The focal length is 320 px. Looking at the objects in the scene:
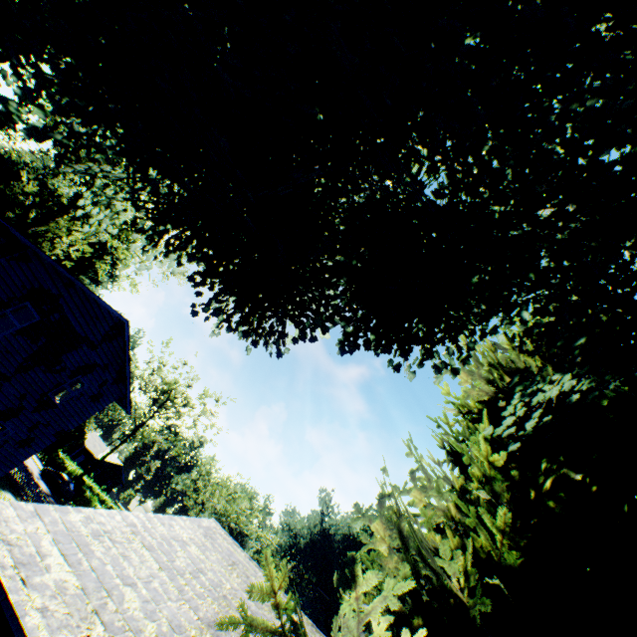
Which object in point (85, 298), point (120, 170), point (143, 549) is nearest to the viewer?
point (143, 549)

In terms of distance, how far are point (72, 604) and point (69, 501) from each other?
48.6 metres

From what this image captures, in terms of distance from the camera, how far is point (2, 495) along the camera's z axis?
22078 mm

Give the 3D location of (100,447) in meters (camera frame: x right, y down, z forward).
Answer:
(-40.45, 23.86, 58.97)

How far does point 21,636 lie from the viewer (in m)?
3.11

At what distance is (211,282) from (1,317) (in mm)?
17841

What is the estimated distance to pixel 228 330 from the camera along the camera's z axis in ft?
25.5

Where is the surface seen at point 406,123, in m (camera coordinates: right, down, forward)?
(1.21, -2.68, 4.39)

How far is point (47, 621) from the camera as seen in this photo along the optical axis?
3287 millimetres

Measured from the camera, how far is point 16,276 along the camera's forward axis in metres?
13.4

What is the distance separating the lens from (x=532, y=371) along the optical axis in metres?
8.59

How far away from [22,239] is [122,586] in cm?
1397

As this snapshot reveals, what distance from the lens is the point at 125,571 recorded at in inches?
188

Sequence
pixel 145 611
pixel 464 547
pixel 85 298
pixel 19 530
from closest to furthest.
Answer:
1. pixel 19 530
2. pixel 145 611
3. pixel 464 547
4. pixel 85 298

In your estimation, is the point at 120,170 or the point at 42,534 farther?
the point at 120,170

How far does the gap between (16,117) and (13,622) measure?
16560 millimetres

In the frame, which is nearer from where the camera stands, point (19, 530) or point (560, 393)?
point (19, 530)

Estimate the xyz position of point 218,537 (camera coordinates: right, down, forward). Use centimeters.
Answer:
(-266, 583, 846)

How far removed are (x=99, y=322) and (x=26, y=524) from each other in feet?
49.4

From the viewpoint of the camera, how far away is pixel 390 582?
4.21 m

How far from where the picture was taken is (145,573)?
5.06 metres

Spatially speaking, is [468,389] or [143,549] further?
[468,389]

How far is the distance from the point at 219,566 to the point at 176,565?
60.6 inches
